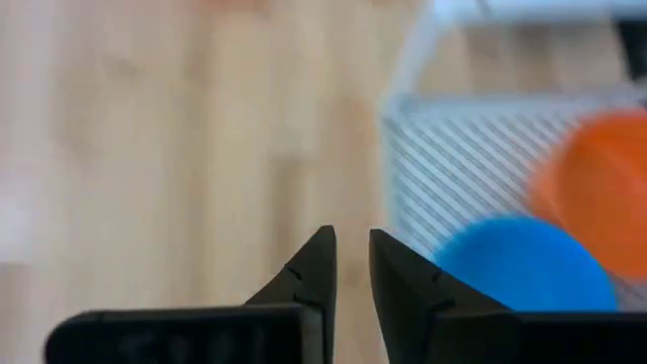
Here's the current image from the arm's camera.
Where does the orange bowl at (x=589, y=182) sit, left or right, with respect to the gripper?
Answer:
Right, that's it.
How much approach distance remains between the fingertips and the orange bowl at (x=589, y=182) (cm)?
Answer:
14cm in the pointing direction.
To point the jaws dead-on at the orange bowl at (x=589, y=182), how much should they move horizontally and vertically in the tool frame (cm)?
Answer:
Move the gripper 20cm to the right and 3cm down.
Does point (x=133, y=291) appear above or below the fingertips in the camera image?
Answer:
In the camera image, point (x=133, y=291) is below the fingertips.
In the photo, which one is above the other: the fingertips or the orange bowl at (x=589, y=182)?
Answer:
The orange bowl at (x=589, y=182) appears above the fingertips in the photo.
